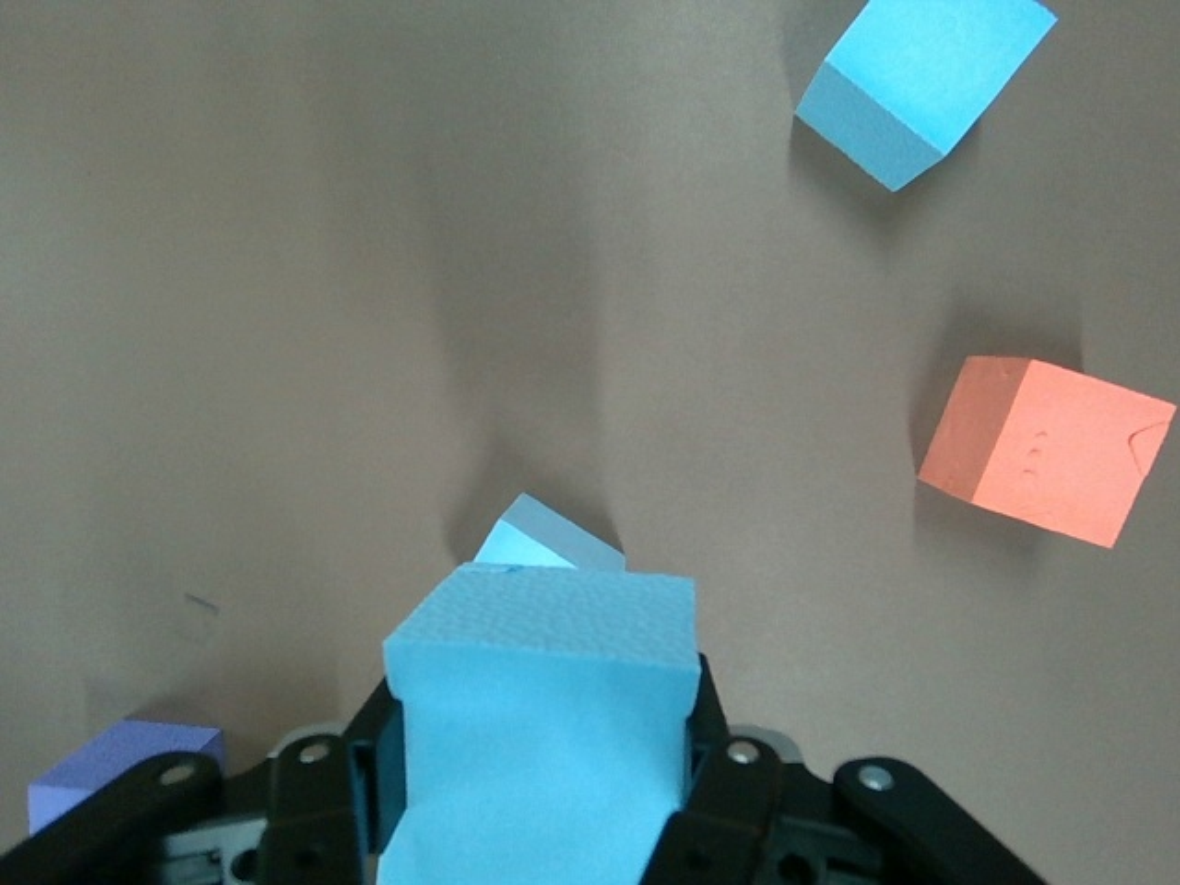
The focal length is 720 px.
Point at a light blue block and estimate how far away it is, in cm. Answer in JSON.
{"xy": [542, 683], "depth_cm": 12.7}
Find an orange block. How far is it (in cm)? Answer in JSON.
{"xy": [1042, 443], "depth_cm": 28.2}
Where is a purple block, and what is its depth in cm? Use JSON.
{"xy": [129, 742], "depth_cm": 37.0}
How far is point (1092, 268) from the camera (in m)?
0.33
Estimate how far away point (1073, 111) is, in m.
0.32
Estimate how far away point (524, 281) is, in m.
0.34
